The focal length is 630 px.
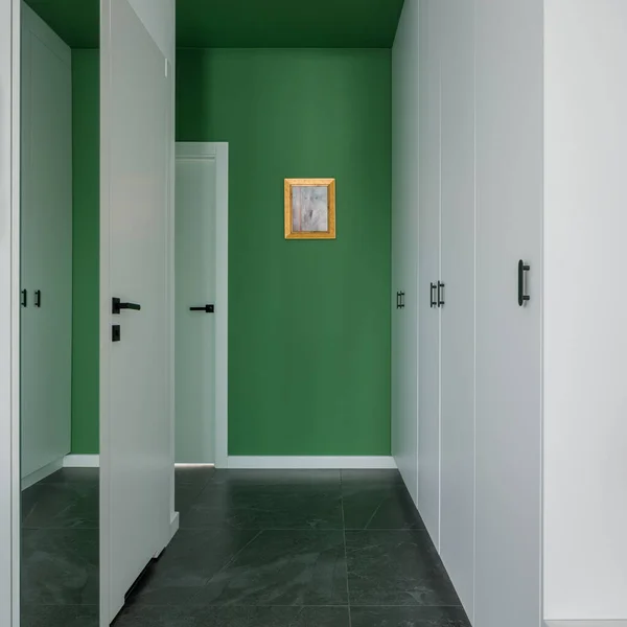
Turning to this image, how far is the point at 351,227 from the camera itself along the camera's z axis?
398 cm

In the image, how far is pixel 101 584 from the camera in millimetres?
1898

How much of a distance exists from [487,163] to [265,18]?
7.61 feet

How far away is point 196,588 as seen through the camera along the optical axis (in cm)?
225

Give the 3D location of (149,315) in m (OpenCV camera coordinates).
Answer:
(-0.63, 0.01, 2.41)

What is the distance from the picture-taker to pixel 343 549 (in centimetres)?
263

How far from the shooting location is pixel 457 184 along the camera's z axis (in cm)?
208

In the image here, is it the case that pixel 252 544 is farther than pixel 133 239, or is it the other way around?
pixel 252 544

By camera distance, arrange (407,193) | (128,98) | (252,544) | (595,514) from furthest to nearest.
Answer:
(407,193) > (252,544) > (128,98) > (595,514)

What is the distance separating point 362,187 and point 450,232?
1881 mm

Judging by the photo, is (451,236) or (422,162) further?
(422,162)

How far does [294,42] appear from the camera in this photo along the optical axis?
3.85 m

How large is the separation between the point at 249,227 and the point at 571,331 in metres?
2.94

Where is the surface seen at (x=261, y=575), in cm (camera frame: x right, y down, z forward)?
(-20, 99, 237)

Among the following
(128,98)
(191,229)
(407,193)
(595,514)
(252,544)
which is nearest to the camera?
(595,514)

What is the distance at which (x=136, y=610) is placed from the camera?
2.09 metres

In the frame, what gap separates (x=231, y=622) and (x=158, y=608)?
0.88 feet

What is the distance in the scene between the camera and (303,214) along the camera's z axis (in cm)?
396

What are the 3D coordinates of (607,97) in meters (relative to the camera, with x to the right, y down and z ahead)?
(0.58, -0.42, 1.23)

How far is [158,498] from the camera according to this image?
251 centimetres

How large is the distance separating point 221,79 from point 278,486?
8.25 ft

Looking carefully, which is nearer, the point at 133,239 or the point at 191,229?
the point at 133,239

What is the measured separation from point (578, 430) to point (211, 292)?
3057 millimetres
